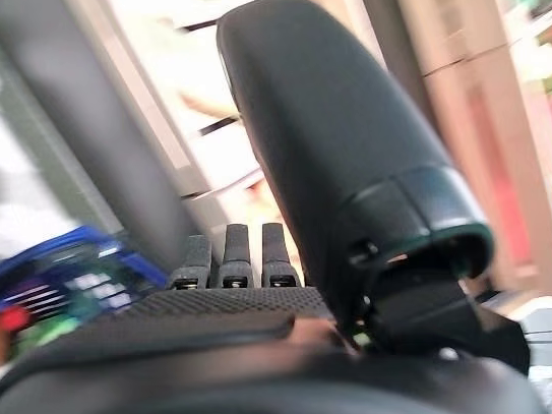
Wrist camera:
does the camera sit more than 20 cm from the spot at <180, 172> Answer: Yes.
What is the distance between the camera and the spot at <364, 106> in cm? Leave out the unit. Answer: 6.4
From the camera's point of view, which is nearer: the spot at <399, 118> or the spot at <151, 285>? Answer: spot at <399, 118>
